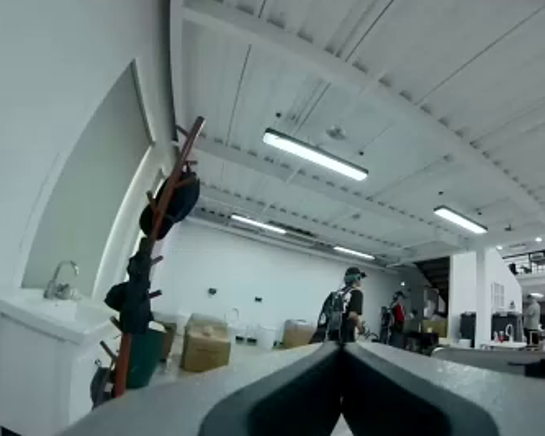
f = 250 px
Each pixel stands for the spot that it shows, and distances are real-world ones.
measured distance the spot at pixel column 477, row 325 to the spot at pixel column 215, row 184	577 cm.
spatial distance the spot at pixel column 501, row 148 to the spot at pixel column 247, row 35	262 cm.
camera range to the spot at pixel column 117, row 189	252 cm.
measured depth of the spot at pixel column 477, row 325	347 cm.
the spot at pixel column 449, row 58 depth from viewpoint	133 cm.
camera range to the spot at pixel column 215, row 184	473 cm.
